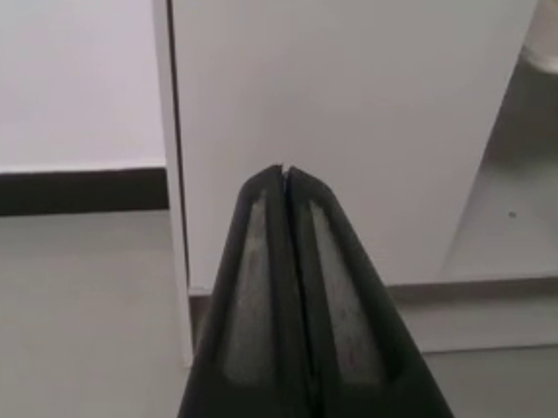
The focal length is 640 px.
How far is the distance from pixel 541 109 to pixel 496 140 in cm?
6.7

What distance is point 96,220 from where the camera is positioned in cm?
67.5

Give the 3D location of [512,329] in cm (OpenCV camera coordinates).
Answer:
(22.0, 11.5, 62.1)

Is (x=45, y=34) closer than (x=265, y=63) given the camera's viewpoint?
No

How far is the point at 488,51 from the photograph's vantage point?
1.243 ft

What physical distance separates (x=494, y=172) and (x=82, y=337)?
415 mm

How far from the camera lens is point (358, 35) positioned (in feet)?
1.18

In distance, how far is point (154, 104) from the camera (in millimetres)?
621

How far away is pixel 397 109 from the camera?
0.40 metres

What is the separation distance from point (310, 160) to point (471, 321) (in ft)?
0.97

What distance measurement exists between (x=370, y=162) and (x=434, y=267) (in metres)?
0.13

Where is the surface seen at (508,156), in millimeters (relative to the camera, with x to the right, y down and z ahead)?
(216, -50, 620)

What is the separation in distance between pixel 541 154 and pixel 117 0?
418mm

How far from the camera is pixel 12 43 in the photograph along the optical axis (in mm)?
561

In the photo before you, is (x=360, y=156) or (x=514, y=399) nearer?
(x=360, y=156)

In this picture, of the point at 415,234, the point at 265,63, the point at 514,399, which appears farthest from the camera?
the point at 514,399

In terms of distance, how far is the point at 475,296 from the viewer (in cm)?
62.8

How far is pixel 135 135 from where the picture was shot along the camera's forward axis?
2.103ft

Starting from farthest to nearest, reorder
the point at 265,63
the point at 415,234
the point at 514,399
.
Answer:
the point at 514,399 > the point at 415,234 > the point at 265,63

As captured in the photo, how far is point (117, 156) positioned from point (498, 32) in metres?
0.41

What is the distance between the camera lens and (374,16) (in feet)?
1.16

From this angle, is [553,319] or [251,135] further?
[553,319]

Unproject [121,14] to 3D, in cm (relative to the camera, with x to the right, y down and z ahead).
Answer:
(-14.1, -17.3, 55.8)
